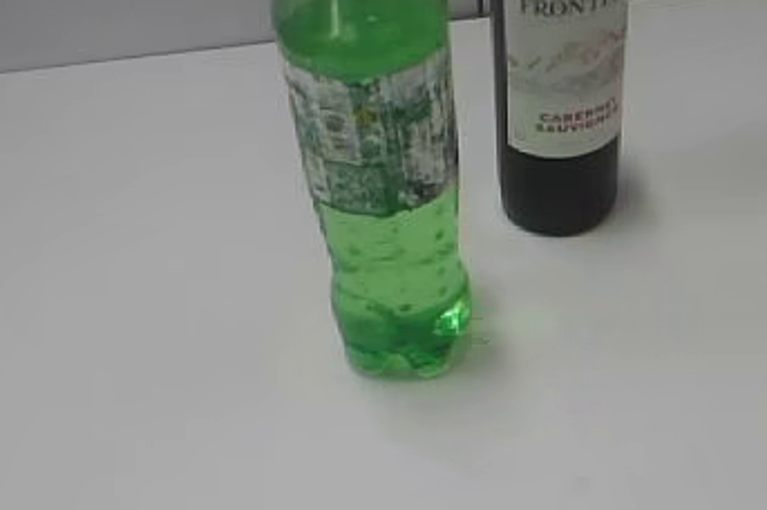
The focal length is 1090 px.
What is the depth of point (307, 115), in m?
0.40
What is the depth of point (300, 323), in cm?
52.7
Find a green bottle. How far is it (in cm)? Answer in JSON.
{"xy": [361, 3], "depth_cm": 36.7}
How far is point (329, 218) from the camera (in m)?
0.43
